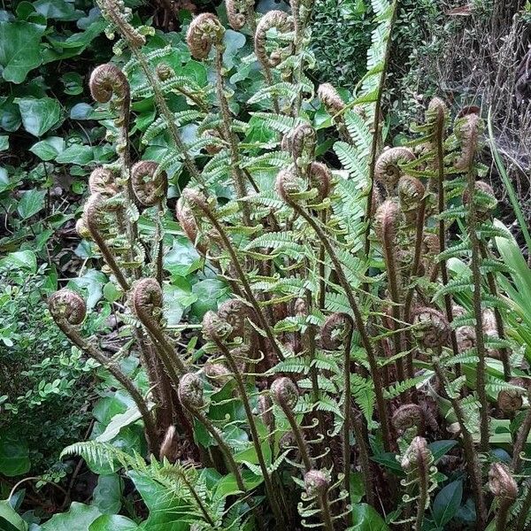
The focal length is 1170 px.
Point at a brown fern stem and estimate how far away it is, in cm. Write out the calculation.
Position in the image: (478, 313)
Opposite edges: (470, 170), (486, 449)
Apparent size = sqrt((486 - 470)**2 + (449 - 170)**2) = 279 px
Actual size ~ 26.0 cm
Distance = focal length * actual size / apparent size = 1170 * 26.0 / 279 = 109.0 cm
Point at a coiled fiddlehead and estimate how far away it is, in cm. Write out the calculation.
Position in the image: (69, 322)
Opposite edges: (55, 294), (157, 451)
Apparent size = sqrt((157 - 55)**2 + (451 - 294)**2) = 187 px
Actual size ~ 17.8 cm
Distance = focal length * actual size / apparent size = 1170 * 17.8 / 187 = 111.4 cm
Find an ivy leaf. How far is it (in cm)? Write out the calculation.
Position in the image: (119, 424)
Opposite edges: (98, 441), (137, 409)
Apparent size = sqrt((137 - 98)**2 + (441 - 409)**2) = 50 px
Actual size ~ 5.4 cm
Distance = focal length * actual size / apparent size = 1170 * 5.4 / 50 = 126.4 cm
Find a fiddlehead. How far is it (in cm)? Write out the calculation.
Position in the image: (219, 337)
Opposite edges: (210, 311), (282, 521)
Apparent size = sqrt((282 - 210)**2 + (521 - 311)**2) = 222 px
Actual size ~ 20.2 cm
Distance = focal length * actual size / apparent size = 1170 * 20.2 / 222 = 106.5 cm
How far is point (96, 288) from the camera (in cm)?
159.9
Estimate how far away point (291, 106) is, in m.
1.292
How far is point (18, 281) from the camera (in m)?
1.402
